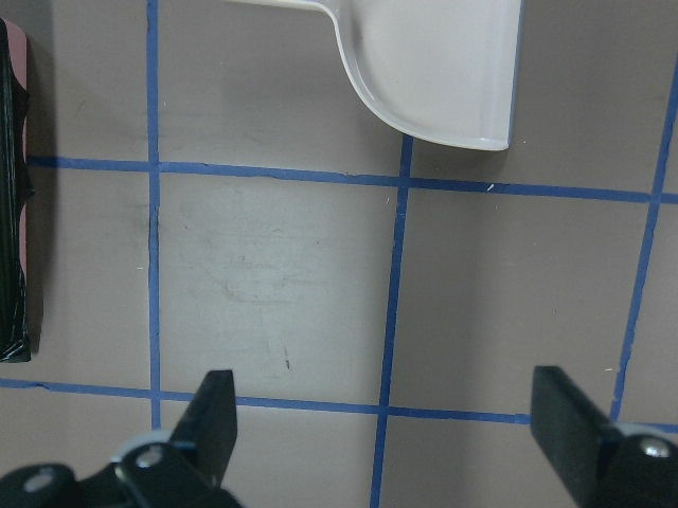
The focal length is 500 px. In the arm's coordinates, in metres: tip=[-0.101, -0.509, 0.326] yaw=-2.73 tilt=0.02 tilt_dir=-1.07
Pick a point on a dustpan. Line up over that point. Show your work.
Dustpan: pixel (433, 64)
Going straight down, the gripper lands at: (367, 231)
Gap right in the picture ≈ 0.060 m
Gap up in the picture ≈ 0.153 m
Picture right, in the arm's axes = (cos(yaw), sin(yaw)) = (cos(-2.73), sin(-2.73)) = (-0.916, -0.400)
Picture up, in the arm's axes = (-sin(yaw), cos(yaw)) = (0.400, -0.916)
Move = gap right × picture right + gap up × picture up = 0.060 × (-0.916, -0.400) + 0.153 × (0.400, -0.916) = (0.006, -0.164) m
Goal = tip + move = (-0.101, -0.509) + (0.006, -0.164) = (-0.095, -0.673) m
Length of the move = √(0.006² + (-0.164)²) = 0.164 m
Lined up before moving (within 0.02 m)? 0.164 ≥ 0.02, so no
